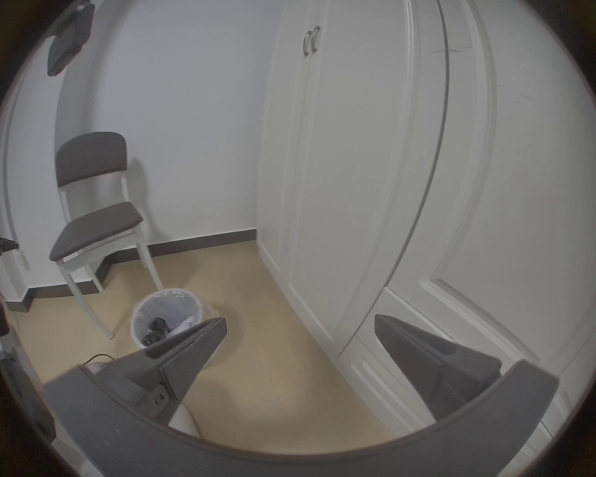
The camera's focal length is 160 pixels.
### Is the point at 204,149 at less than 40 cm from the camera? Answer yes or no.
No

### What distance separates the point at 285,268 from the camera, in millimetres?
698 mm

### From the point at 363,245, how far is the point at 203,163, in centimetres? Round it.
97 cm

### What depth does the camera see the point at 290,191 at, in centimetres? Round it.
55 cm

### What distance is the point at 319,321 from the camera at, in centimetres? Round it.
52 cm

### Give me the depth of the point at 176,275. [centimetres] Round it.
79 cm

